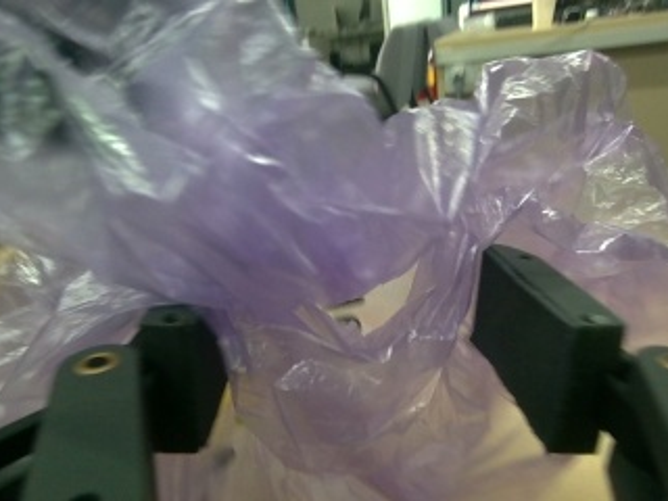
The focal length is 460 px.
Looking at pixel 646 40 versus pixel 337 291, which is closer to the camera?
pixel 337 291

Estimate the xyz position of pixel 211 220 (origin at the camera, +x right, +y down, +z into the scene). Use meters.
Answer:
(-0.025, -0.006, 0.094)

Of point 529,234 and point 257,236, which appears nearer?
point 257,236

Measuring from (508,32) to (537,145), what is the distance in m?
1.382

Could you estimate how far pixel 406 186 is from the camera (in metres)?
0.114

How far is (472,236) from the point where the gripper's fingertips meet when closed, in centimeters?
3.2

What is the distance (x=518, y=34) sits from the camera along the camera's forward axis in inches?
49.29

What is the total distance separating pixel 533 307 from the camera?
8.8 cm

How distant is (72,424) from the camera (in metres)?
0.061

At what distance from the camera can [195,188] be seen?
0.305 ft

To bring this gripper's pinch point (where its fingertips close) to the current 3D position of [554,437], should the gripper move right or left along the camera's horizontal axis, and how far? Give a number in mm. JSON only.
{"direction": "right", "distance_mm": 35}

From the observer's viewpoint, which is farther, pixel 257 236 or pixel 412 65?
pixel 412 65

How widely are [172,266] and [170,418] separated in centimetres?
3.0

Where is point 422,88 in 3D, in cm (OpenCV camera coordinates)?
(64.6, -118.2, 332.4)

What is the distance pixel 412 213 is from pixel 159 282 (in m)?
0.060

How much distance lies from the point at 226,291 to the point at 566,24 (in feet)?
4.854

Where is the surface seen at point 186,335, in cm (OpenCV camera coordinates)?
(-2.7, 1.6, 8.3)

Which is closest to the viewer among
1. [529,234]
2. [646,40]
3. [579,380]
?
[579,380]

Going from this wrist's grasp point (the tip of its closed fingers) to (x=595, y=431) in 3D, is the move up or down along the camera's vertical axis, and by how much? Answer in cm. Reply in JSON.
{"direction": "down", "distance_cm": 2.6}

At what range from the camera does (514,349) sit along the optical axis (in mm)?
95

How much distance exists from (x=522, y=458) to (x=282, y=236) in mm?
174

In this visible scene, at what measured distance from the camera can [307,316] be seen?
112 millimetres

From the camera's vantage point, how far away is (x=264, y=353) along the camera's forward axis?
0.113 meters

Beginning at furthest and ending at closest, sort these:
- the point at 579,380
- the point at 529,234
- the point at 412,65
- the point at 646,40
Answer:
the point at 412,65, the point at 646,40, the point at 529,234, the point at 579,380

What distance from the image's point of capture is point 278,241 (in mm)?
99

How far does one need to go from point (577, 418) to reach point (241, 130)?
0.086 metres

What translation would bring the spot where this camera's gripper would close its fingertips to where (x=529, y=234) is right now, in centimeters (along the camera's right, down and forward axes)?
(5.0, -1.1, 2.0)
